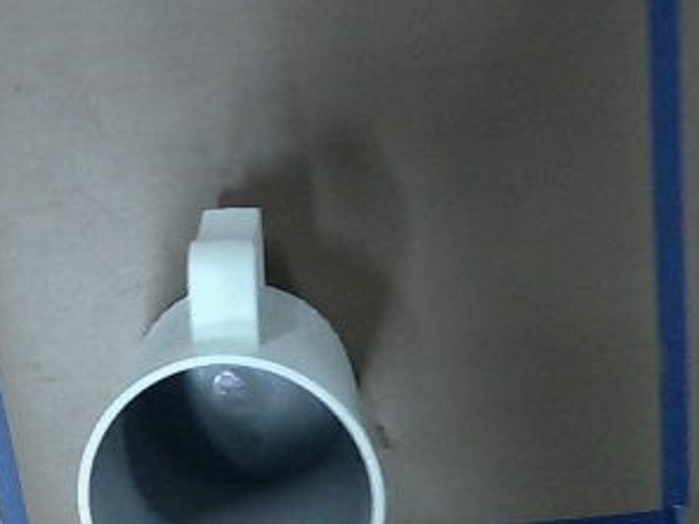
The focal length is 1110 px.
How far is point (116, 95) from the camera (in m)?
0.357
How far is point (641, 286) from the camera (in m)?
0.374
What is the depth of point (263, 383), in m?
0.385
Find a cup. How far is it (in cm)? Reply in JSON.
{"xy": [232, 492], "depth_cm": 38.6}
